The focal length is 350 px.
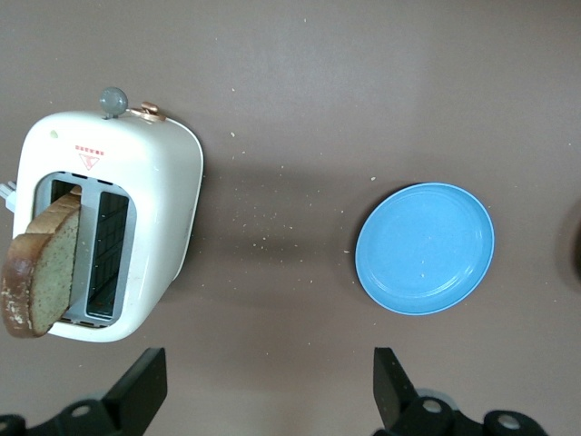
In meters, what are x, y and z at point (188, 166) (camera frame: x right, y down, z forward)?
(-0.116, -0.061, 0.388)

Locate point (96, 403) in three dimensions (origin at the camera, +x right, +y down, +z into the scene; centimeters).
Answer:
(-6.1, 5.6, 10.8)

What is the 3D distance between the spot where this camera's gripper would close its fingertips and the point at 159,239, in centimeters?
21.1

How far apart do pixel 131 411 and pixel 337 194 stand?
1.311 feet

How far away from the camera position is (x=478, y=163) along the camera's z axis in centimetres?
48.4

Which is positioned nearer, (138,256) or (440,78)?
(138,256)

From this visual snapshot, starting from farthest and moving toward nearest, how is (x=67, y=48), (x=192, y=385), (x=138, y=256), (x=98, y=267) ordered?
(x=192, y=385) → (x=67, y=48) → (x=98, y=267) → (x=138, y=256)

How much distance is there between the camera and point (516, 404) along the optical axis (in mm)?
609

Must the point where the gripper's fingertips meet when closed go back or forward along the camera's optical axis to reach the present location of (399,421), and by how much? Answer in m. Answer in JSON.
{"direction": "back", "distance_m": 0.065}

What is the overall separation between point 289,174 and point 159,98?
0.624 feet

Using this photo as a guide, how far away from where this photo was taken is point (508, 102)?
463mm

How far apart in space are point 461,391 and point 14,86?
0.793m

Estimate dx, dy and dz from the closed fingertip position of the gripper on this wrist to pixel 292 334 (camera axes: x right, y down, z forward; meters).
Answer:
(0.009, 0.113, 0.382)

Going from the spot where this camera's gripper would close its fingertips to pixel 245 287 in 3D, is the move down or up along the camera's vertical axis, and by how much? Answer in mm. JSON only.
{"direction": "down", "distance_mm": 34}

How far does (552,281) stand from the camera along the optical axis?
0.544 meters

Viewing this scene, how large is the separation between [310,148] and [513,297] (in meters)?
0.398

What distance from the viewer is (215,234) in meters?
0.495

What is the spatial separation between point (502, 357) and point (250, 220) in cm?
47.5

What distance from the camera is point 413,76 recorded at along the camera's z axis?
0.448 meters

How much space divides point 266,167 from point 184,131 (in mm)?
112

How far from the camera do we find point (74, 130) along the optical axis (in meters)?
0.292

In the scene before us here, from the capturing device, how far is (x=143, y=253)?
1.072ft

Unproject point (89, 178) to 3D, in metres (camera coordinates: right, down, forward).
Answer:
(-0.179, -0.038, 0.307)

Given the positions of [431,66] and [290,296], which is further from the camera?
[290,296]

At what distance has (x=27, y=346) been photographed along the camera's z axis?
53.0cm

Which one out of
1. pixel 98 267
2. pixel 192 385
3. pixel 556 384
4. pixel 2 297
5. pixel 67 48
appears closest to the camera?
pixel 2 297
